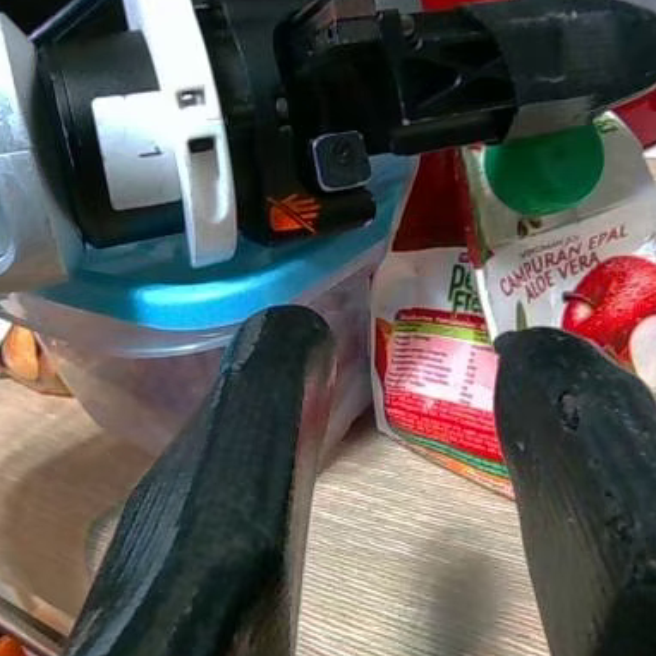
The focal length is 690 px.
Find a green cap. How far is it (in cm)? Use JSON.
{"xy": [546, 174], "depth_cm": 17.6}
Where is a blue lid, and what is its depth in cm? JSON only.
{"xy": [145, 285], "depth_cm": 16.3}
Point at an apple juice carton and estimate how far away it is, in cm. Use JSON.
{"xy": [565, 203], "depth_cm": 17.9}
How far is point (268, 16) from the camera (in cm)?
14.2
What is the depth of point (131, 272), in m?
0.169
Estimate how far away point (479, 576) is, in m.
0.171
